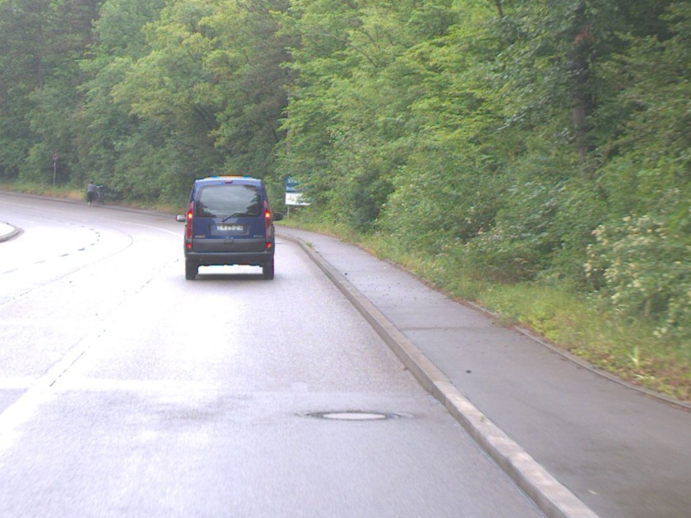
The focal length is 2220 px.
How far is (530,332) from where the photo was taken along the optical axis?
78.3 feet

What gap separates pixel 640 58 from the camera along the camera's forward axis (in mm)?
30414

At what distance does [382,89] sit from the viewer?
68.5 meters

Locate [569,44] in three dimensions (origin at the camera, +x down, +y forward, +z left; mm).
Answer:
(-2939, 30654, -3093)

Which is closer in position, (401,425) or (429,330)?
(401,425)

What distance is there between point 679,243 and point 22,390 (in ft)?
22.6

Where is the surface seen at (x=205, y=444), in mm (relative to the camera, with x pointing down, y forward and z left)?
(1181, 14203, 897)

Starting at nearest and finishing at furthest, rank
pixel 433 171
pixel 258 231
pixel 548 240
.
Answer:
pixel 548 240
pixel 258 231
pixel 433 171

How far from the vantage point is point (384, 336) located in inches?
976

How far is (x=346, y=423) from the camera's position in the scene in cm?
1602

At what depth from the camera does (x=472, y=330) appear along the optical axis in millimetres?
24188

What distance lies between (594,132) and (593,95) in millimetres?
629

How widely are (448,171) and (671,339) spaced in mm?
33196

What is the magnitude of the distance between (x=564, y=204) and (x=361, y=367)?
11.8 meters

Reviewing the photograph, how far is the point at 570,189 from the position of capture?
106 ft

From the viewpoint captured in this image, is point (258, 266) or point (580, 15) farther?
point (258, 266)

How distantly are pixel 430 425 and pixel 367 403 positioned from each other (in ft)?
5.96

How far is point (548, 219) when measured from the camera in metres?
33.0

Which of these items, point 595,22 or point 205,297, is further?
point 205,297

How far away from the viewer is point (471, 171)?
4327cm

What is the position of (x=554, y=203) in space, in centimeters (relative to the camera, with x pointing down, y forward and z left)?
(-83, 3339, -313)

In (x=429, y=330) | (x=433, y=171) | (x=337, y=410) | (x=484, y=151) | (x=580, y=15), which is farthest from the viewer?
(x=433, y=171)

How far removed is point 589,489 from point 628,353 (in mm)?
7648
